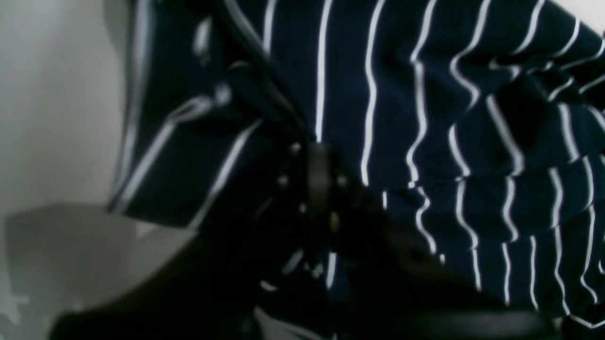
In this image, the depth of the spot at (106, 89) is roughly 0.119 metres.
